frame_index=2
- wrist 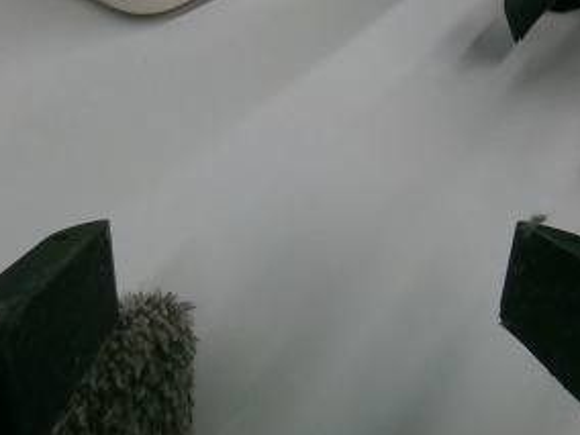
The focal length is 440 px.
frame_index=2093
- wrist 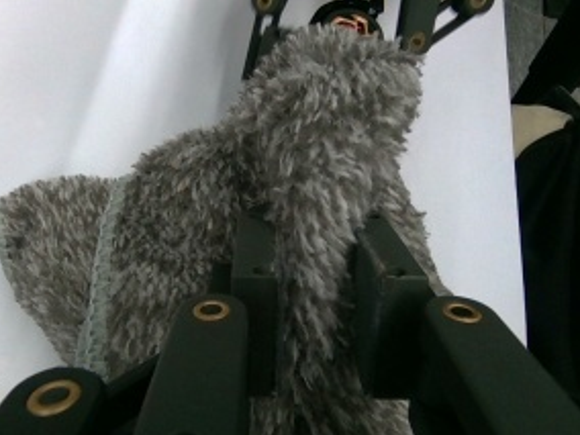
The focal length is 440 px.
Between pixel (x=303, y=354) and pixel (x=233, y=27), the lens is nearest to pixel (x=303, y=354).
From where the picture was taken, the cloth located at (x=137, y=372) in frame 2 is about 9.8 centimetres away.
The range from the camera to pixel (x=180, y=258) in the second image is 9.9 centimetres.
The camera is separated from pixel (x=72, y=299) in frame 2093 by 14.4 centimetres.
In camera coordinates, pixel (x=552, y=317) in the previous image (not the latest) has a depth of 8.4 centimetres.
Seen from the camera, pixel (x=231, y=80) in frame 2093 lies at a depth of 21.3 centimetres.
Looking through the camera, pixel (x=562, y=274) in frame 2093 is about 27.5 centimetres away.
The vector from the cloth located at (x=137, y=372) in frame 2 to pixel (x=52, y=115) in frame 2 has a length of 15.6 centimetres.
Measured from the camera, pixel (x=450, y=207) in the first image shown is 17.7 centimetres away.
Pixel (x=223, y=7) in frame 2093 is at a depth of 22.7 centimetres.
